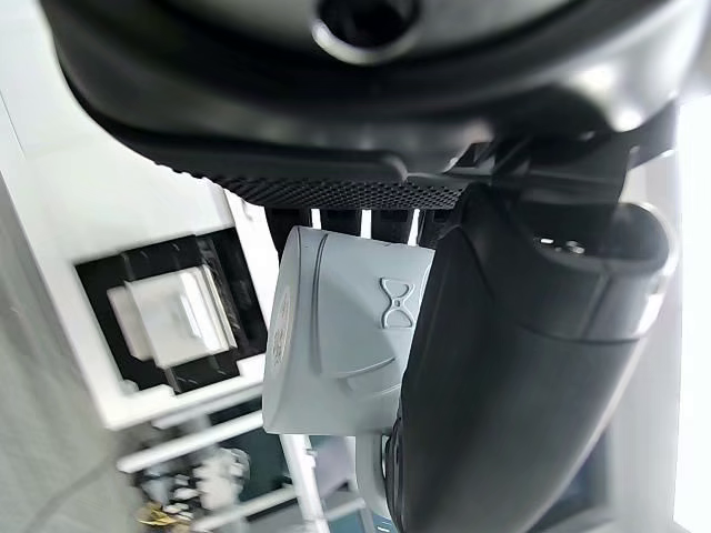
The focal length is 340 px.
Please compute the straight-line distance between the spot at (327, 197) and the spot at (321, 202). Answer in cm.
0.5 centimetres
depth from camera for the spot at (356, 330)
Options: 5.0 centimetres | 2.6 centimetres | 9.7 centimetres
9.7 centimetres
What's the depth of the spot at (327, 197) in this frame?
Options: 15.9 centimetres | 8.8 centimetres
8.8 centimetres
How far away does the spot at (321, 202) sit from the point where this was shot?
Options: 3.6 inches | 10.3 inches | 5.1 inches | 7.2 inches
3.6 inches
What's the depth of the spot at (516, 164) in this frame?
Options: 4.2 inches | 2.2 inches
2.2 inches
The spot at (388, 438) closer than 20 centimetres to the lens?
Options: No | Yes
Yes
